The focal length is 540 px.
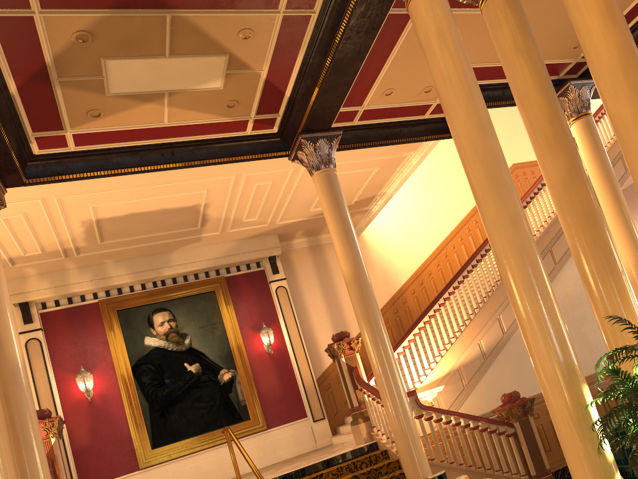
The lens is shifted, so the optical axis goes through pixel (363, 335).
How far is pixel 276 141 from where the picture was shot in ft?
25.9

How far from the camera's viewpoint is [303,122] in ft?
23.9

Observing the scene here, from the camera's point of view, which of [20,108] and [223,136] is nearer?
[20,108]

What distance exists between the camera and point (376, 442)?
8108 millimetres

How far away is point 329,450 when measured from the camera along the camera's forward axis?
372 inches

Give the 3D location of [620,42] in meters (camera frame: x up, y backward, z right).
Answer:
(2.22, -4.10, 1.93)

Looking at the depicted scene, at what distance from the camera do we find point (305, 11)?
570cm

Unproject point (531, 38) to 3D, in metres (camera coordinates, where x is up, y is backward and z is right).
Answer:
(2.73, -4.98, 1.52)

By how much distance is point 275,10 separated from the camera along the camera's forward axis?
18.2ft

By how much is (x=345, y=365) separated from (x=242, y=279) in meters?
4.62

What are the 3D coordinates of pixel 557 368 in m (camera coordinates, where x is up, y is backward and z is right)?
(-0.26, -4.26, 1.54)

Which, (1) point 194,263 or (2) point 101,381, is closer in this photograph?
(2) point 101,381

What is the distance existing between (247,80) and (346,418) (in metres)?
7.50

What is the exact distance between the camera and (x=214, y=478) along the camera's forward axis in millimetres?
10767

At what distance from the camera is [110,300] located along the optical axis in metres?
10.8

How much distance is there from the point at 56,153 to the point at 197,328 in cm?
513

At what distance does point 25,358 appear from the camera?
1006 centimetres

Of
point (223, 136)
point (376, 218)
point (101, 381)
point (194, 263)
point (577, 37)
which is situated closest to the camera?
point (577, 37)

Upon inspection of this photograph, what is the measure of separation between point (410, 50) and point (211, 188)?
13.0 feet

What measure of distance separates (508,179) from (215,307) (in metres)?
8.34

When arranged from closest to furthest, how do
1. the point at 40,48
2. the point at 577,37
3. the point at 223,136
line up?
the point at 577,37
the point at 40,48
the point at 223,136

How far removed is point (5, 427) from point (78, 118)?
15.1 feet

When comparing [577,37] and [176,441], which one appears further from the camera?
[176,441]
